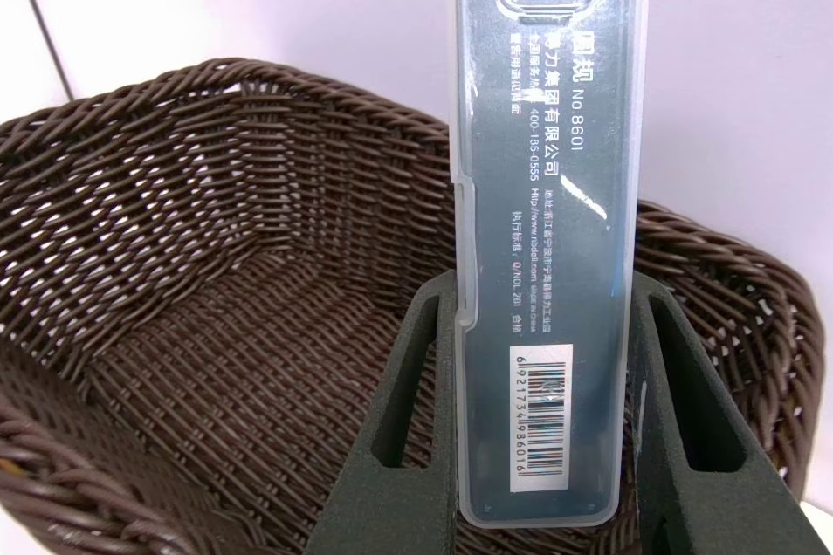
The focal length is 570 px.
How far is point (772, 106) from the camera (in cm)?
18.7
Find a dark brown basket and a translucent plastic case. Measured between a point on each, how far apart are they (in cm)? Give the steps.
Dark brown basket: at (189, 229), depth ≈ 28.9 cm
Translucent plastic case: at (546, 129), depth ≈ 13.2 cm
Difference in the image plane ≈ 16.6 cm
Depth difference = 28.9 - 13.2 = 15.7 cm
Distance = sqrt(difference in the image plane^2 + depth difference^2) = sqrt(16.6^2 + 15.7^2) = 22.8 cm
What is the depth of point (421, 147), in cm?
25.2
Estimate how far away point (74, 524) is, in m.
0.12
